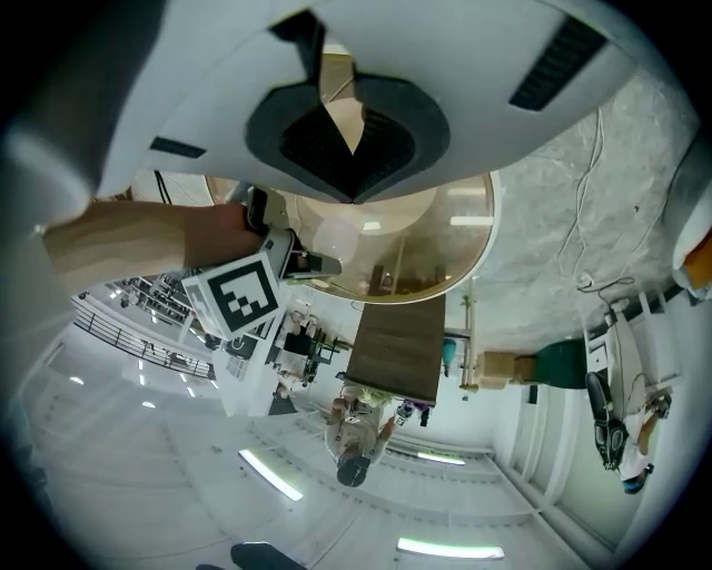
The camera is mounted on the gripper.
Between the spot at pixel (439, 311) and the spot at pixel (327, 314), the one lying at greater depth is the spot at pixel (327, 314).
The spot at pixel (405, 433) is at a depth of 3.66 m.
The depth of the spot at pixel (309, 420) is 3.87 m.
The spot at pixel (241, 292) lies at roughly 0.13 m from the camera.
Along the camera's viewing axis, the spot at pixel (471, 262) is 0.28 m out.
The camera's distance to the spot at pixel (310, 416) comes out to 4.19 m.
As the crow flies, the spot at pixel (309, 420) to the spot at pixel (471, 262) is 5.43 m.
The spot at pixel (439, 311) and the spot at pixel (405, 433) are 4.99 m apart.
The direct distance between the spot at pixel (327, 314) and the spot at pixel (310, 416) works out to 3.87 m.
